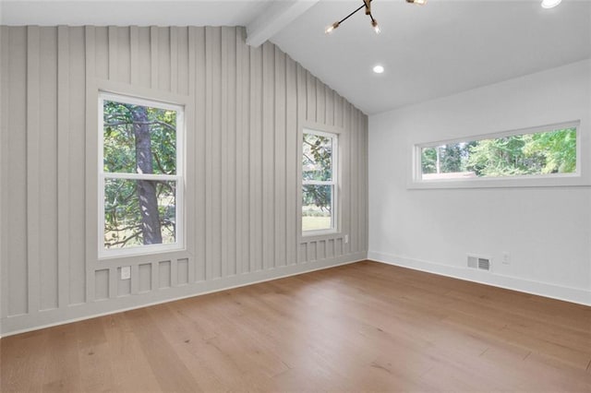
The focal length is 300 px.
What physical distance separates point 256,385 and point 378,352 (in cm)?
91

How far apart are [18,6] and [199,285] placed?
2.86 meters

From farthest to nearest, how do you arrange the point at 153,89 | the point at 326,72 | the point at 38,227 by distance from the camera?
1. the point at 326,72
2. the point at 153,89
3. the point at 38,227

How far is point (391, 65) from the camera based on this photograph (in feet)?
13.0

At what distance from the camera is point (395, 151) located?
493 cm

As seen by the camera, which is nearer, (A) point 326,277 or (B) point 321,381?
(B) point 321,381

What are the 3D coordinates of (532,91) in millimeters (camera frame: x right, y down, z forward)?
(2719, -1203, 3479)

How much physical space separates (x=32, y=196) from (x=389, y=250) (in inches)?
181

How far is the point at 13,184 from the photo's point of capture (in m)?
2.47

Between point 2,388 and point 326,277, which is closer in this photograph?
point 2,388

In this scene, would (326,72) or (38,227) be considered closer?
(38,227)

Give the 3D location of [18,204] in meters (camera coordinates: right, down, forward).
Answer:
(-2.27, 0.06, 2.48)

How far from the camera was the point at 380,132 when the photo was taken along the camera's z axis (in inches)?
203

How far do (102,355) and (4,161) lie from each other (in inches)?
68.0

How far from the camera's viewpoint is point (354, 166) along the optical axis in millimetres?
5113

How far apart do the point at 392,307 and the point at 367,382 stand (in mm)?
1348

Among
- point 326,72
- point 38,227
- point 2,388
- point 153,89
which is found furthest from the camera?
point 326,72

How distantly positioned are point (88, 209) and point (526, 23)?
4.47 m

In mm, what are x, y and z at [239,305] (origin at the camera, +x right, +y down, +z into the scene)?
(-571, 1119, 3100)

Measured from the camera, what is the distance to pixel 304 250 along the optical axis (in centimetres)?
444

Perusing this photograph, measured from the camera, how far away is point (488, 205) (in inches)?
152

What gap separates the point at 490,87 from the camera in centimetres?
381

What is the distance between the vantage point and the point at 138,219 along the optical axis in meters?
3.16
